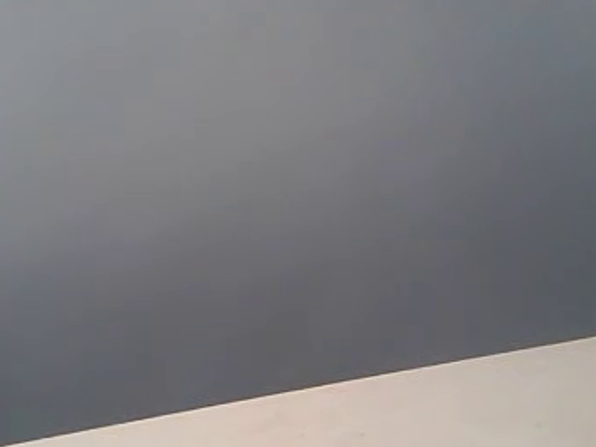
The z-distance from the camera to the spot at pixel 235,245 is 966 mm.
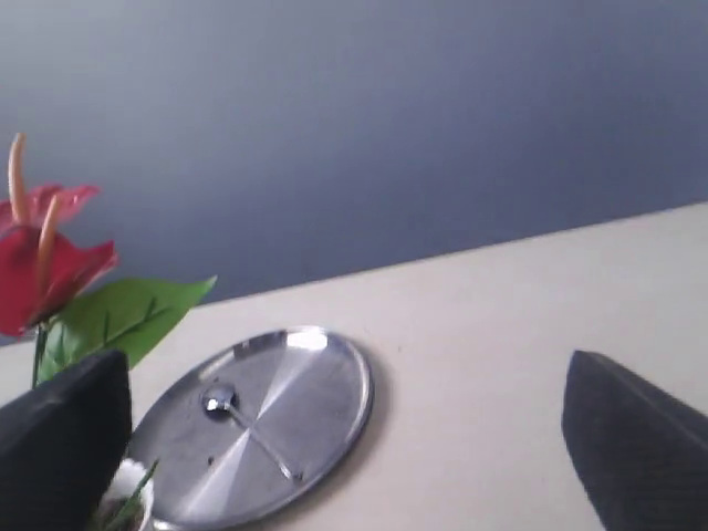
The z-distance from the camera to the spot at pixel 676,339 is 506 mm.
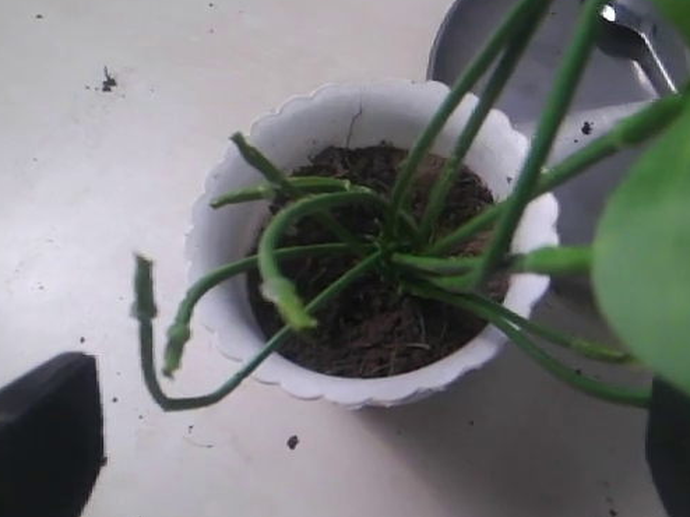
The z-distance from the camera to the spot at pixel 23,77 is 416 mm.
